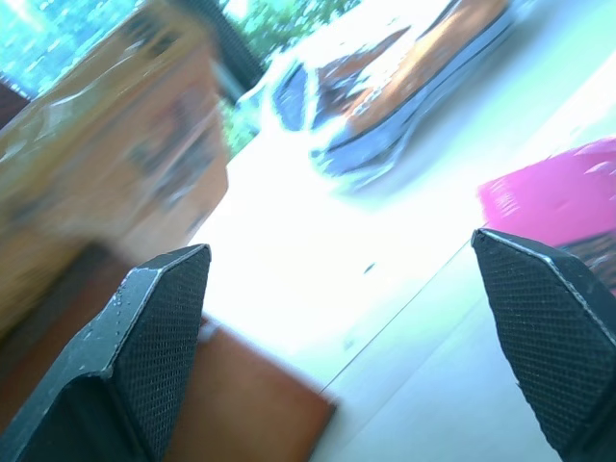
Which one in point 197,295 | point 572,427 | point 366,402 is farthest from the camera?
point 366,402

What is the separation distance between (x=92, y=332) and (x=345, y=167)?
12.89 inches

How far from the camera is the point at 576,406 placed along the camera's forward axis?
65 mm

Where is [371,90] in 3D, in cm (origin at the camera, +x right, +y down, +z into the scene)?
(6.0, -13.4, 35.9)

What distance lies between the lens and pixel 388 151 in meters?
0.371

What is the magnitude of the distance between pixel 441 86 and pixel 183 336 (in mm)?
369

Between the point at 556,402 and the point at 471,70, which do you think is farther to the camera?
the point at 471,70

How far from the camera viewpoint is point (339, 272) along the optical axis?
1.072 feet

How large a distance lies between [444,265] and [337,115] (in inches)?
7.09

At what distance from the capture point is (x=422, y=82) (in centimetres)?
35.7

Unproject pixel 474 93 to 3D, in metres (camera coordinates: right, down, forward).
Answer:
(0.169, -0.141, 0.381)

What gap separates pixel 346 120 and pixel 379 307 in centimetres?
17.6

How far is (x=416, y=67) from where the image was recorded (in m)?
0.352

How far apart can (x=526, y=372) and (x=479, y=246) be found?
33 millimetres

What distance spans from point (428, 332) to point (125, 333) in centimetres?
21.5

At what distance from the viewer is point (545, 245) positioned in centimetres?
8.0

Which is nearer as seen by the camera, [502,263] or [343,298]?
[502,263]

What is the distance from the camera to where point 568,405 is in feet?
0.219

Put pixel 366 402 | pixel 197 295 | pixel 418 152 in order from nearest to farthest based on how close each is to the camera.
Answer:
pixel 197 295 → pixel 366 402 → pixel 418 152

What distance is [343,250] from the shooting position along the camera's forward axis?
343 mm

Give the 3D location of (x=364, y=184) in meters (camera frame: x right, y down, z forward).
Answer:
(0.057, -0.049, 0.386)

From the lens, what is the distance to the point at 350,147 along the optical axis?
1.173 ft
